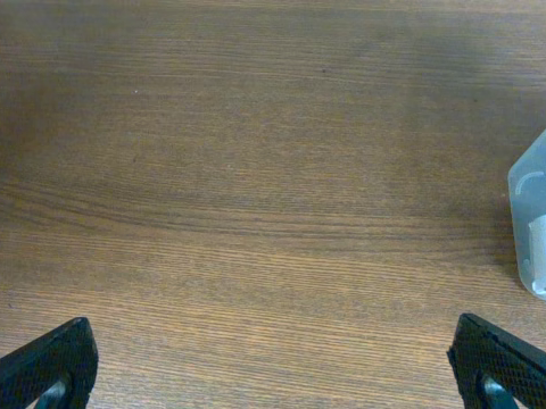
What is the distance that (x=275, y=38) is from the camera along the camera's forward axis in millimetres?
401

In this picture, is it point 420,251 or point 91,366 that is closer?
point 91,366

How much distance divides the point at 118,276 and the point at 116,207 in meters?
0.063

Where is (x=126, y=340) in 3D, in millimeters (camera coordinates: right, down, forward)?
(-110, 103, 278)

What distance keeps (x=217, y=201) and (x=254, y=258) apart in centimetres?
6.1

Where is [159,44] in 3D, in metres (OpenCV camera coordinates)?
(-0.126, -0.178, 0.412)

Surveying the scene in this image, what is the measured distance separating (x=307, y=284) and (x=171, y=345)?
0.112m

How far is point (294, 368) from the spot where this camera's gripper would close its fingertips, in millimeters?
186

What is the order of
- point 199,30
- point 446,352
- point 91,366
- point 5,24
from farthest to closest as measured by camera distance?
point 5,24 > point 199,30 > point 446,352 > point 91,366

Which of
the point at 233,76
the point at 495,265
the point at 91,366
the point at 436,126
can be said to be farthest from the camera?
the point at 233,76

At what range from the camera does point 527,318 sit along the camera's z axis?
0.261 metres

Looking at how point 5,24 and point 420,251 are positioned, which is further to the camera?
point 5,24

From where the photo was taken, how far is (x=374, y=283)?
0.281 meters

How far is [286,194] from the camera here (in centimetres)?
31.9

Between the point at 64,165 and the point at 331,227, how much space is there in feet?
0.843

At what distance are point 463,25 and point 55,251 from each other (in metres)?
0.459

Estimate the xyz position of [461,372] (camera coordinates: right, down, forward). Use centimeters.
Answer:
(4.7, 4.2, 9.1)

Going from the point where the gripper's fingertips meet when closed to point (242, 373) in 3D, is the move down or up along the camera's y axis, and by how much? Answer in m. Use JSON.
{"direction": "down", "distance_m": 0.086}

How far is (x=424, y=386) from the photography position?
0.249 m

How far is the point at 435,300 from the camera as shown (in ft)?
0.893

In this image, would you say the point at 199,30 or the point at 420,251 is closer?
the point at 420,251

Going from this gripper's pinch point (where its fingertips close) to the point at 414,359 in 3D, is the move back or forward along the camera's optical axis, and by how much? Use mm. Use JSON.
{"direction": "forward", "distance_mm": 161}

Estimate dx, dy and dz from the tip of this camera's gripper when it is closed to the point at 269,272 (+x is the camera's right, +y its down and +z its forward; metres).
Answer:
(-0.003, 0.019, 0.196)

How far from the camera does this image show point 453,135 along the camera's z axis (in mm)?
331

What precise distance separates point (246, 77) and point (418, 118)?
174 millimetres

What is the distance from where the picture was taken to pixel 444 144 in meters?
0.328

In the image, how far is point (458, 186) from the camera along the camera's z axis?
1.015ft
